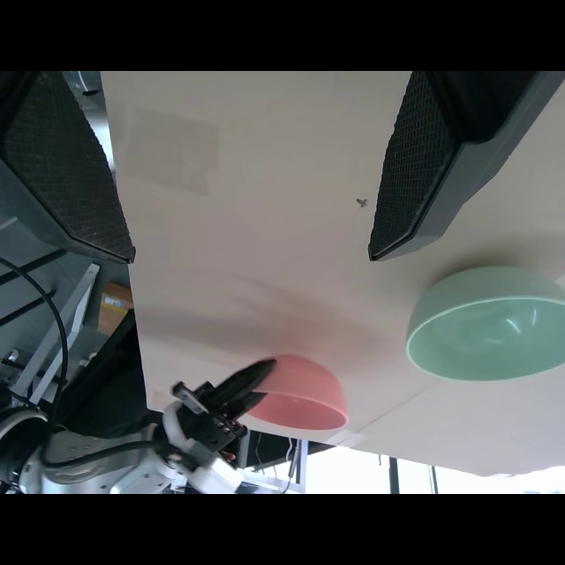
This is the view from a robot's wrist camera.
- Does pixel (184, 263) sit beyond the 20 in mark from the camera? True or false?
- false
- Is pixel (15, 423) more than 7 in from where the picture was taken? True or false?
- true
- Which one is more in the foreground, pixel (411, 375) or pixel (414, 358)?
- The nearer one is pixel (414, 358).
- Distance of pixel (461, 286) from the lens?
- The camera is 10.1 in from pixel (461, 286).
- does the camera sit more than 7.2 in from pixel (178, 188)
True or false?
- true
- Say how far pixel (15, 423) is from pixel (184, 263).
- Somewhere around 9.3 in.
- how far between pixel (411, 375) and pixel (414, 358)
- I get 6.0 in.
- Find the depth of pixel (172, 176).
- 9.8 in from the camera.
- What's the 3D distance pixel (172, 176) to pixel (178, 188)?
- approx 0.4 in
